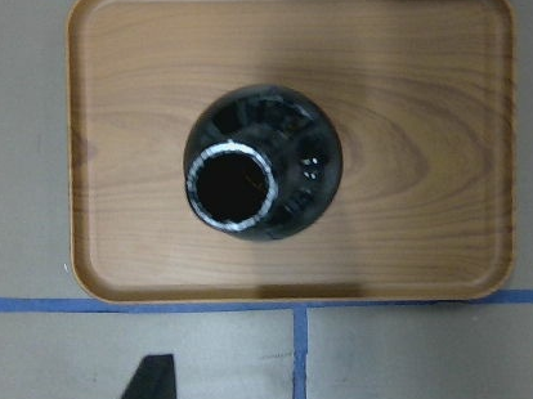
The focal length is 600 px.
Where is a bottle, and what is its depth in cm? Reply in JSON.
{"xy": [261, 153], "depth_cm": 22.8}
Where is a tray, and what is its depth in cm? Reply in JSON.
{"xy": [404, 63], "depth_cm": 42.1}
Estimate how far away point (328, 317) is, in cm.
42.9
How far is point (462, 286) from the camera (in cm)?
42.6
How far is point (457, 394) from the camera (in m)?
0.43
